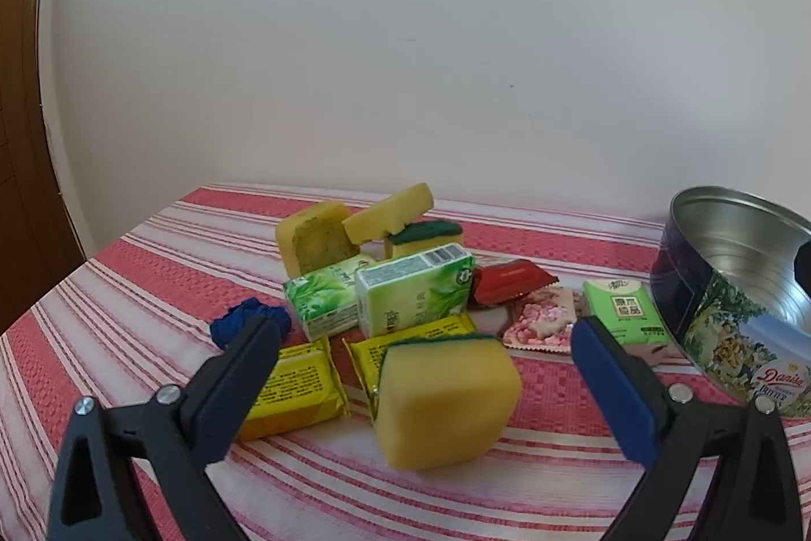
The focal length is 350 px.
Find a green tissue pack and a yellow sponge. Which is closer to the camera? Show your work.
Green tissue pack: pixel (426, 286), depth ≈ 21.3 cm
Yellow sponge: pixel (448, 394), depth ≈ 11.4 cm
Depths: 11.4 < 21.3
Closer to the camera: yellow sponge
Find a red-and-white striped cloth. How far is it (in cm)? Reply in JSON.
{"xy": [457, 516], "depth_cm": 12.0}
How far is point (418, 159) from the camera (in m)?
0.416
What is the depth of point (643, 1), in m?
0.267
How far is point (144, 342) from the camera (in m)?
0.199
